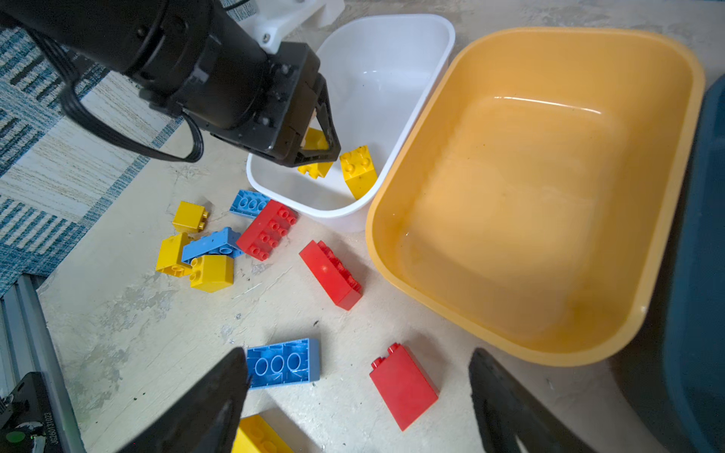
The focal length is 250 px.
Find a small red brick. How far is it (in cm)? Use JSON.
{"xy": [403, 385], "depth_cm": 18.0}
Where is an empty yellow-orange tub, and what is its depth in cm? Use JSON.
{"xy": [549, 196], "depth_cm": 22.6}
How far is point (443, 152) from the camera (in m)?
0.266
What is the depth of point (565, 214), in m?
0.216
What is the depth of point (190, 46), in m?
0.123
